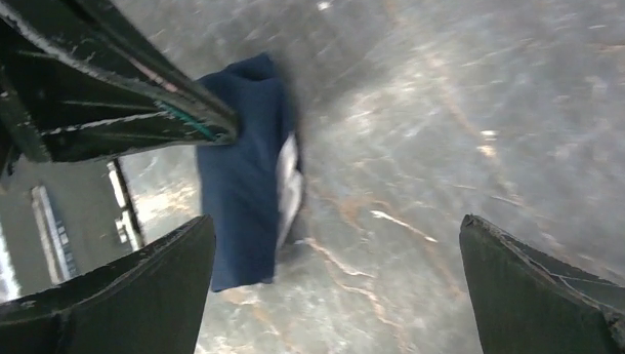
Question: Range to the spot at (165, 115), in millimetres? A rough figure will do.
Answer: 196

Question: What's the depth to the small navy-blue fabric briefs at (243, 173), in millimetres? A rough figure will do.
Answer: 219

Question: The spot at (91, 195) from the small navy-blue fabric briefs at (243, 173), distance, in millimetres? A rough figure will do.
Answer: 138

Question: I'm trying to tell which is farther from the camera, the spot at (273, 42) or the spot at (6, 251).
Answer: spot at (6, 251)

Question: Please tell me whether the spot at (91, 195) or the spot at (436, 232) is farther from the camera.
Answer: spot at (91, 195)

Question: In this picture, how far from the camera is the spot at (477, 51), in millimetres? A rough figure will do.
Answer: 198

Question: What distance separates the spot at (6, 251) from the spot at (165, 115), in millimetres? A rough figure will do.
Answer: 221

